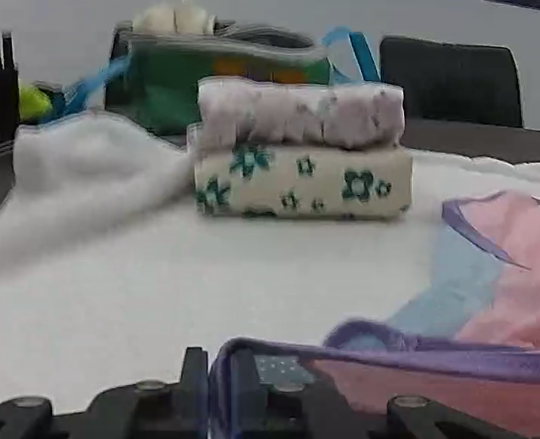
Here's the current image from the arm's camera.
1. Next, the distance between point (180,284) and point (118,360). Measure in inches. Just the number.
3.4
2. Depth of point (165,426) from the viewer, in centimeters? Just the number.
9.6
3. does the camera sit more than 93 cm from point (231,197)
No
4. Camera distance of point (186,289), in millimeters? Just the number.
323
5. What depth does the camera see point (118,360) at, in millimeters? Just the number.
247
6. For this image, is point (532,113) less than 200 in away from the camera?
Yes
